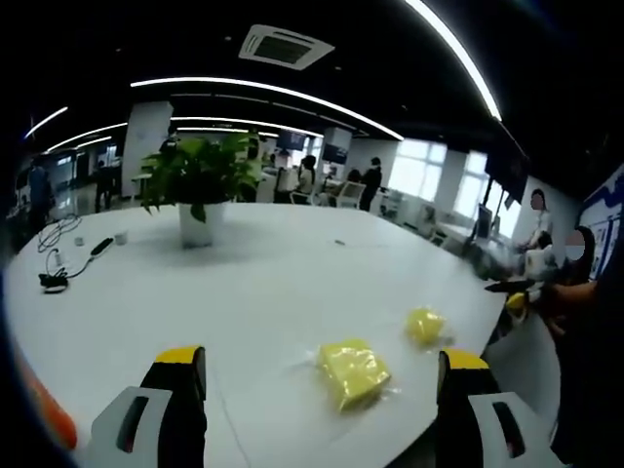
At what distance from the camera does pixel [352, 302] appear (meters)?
Roughly 0.44 meters.

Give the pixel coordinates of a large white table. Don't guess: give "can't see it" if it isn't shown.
[264, 283]

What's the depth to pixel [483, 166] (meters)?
It's about 3.31 meters away.

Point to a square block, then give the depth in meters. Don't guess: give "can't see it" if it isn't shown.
[353, 371], 0.23 meters

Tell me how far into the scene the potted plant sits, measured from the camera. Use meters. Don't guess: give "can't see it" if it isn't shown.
0.42 meters, roughly.

